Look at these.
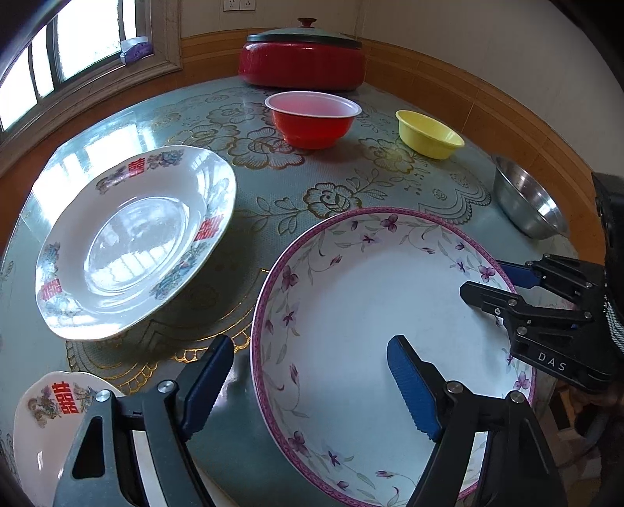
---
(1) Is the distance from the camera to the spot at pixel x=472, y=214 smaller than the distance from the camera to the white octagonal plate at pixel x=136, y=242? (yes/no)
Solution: no
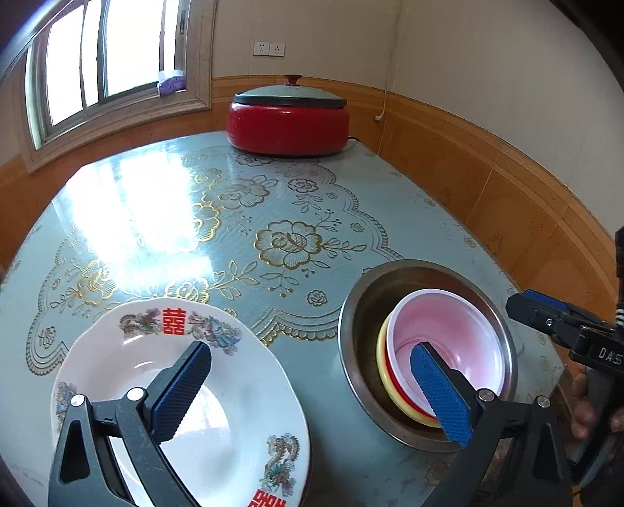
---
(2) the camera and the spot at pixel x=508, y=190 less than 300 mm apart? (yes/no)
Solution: no
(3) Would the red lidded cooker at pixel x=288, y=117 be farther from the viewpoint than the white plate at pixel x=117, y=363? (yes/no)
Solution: yes
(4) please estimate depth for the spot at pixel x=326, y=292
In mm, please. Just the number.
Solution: 257
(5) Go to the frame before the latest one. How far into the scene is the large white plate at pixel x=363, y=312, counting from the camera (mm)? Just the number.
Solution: 152
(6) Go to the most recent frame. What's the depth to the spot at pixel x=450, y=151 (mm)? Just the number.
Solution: 963
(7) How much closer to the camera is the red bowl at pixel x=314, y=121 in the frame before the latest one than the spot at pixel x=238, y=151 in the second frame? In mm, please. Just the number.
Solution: 308
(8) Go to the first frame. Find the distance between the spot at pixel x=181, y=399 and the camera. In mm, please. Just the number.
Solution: 65
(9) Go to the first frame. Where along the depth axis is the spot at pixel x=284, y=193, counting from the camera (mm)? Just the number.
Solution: 218
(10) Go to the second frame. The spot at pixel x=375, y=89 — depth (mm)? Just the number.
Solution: 1179
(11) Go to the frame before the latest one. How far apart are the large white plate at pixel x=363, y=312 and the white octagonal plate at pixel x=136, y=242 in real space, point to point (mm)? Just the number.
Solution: 188
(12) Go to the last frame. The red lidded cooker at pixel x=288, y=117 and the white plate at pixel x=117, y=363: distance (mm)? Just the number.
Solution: 513
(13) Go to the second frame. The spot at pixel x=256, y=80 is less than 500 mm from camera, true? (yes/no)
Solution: no
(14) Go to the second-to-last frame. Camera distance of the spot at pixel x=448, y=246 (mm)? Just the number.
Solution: 178
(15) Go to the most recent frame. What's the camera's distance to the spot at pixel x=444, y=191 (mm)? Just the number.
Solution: 1089
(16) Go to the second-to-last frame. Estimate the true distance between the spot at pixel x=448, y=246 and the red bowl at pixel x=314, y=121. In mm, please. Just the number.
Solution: 182
